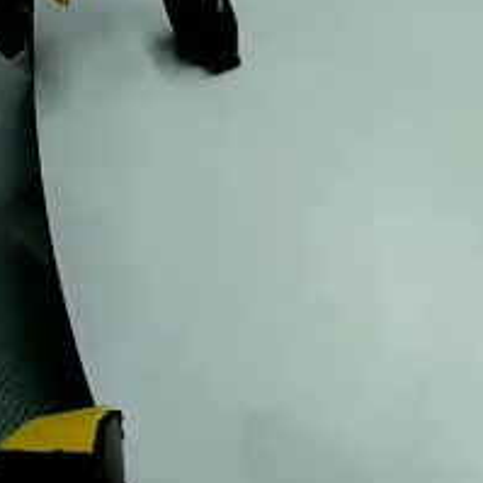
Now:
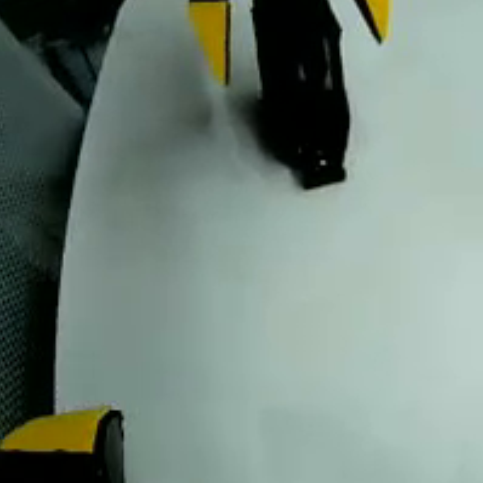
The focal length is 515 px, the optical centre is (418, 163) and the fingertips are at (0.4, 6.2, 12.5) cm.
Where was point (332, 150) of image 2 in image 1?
[229, 48]
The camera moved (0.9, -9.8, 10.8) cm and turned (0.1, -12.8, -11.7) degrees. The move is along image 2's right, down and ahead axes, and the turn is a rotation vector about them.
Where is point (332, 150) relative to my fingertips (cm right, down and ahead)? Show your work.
Match in image 1: (229, 48)
Lens distortion: too large to triangulate
Depth ≈ 27.4 cm
Right of the camera = (x − centre x) × depth / focal length = (332 − 418) × 27.4 / 515 = -4.6 cm
Down from the camera = (y − centre y) × depth / focal length = (150 − 163) × 27.4 / 515 = -0.7 cm
Offset = (right, down, depth) − fingertips = (-4.6, -0.7, 27.4) − (0.4, 6.2, 12.5) = (-5.0, -6.9, 14.9) cm
Would the fingertips close on that exact spot? no
